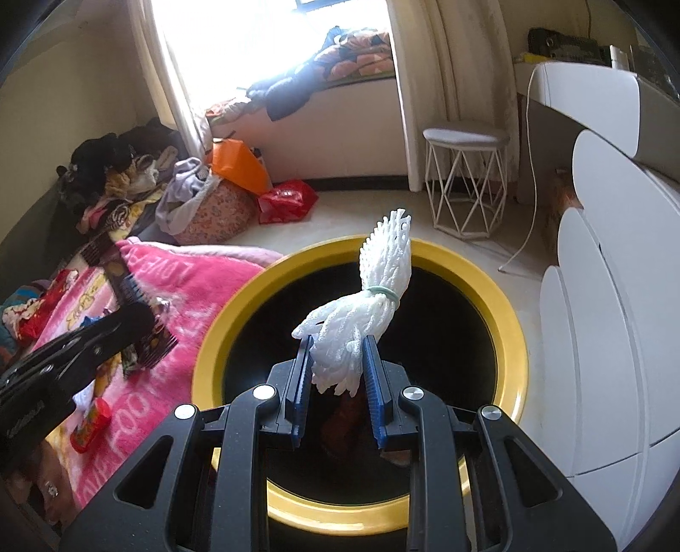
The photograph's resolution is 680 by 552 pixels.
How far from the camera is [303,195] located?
1462mm

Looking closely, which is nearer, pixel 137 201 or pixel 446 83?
pixel 446 83

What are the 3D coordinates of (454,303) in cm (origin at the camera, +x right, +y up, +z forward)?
(10.8, -2.3, 22.6)

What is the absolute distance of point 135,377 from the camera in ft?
0.763

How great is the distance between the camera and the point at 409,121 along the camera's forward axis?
35.09 inches

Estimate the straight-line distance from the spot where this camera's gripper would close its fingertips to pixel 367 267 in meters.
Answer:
0.062

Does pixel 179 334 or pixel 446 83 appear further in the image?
pixel 446 83

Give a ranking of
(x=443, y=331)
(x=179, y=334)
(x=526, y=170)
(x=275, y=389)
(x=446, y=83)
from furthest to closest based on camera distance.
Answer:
(x=526, y=170), (x=446, y=83), (x=179, y=334), (x=443, y=331), (x=275, y=389)

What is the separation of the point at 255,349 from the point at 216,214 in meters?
1.334

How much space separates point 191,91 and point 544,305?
2252 millimetres

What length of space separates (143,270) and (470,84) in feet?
4.216

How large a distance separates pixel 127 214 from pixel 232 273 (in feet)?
5.270

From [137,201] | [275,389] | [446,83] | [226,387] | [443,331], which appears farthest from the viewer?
[137,201]

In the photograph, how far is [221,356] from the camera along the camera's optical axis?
0.213m

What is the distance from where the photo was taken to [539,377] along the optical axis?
1.693ft

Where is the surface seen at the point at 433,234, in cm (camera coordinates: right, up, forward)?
(41.4, 19.2, 107.0)

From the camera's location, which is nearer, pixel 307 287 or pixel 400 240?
pixel 400 240

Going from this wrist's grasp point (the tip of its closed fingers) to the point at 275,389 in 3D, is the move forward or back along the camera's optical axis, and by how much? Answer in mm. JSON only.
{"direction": "back", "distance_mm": 49}

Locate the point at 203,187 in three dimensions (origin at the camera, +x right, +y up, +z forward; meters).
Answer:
(-0.761, 0.520, 1.272)

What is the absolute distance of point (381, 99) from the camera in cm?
104.8

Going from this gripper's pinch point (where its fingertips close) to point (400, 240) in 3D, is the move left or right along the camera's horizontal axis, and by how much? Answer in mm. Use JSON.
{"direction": "right", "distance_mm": 42}

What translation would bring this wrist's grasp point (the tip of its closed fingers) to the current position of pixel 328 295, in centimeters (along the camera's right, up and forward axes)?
(-1.2, 1.8, 15.9)

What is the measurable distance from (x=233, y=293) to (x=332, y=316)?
8.55 inches

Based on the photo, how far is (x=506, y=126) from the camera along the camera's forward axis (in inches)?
32.53

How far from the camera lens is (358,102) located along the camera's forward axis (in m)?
1.101

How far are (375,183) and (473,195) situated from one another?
0.570m

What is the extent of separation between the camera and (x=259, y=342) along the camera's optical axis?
0.827 ft
